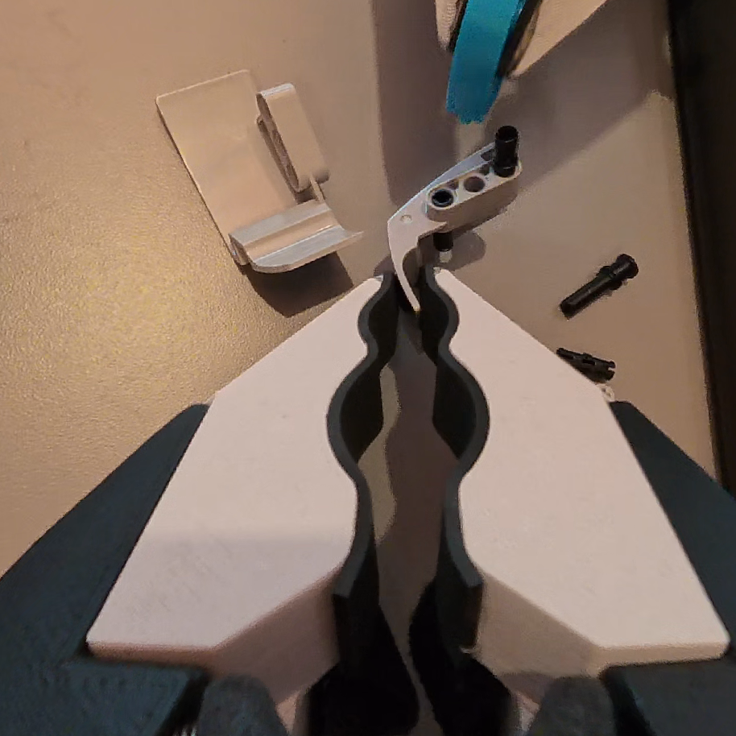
which one is more distant the point at [138, 489] or the point at [514, 238]
=> the point at [514, 238]
Which one is less deep in the scene, the point at [145, 247] or the point at [693, 76]?
=> the point at [145, 247]
depth from camera for the point at [403, 398]
In cm, please. Roughly is fine.
=> 16 cm
